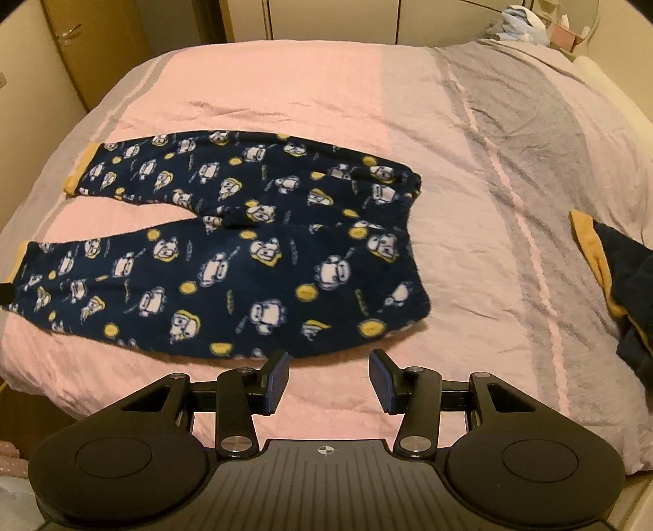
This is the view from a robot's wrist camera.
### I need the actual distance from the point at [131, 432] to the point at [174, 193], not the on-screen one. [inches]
About 23.8 inches apart.

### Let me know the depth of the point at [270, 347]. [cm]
About 39.5 centimeters from the camera.

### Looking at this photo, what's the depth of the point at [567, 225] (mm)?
Estimated at 493 millimeters.

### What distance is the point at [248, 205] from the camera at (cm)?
Close to 54.2 centimeters.

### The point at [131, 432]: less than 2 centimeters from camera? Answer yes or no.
No.

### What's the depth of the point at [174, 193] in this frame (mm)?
554 millimeters.

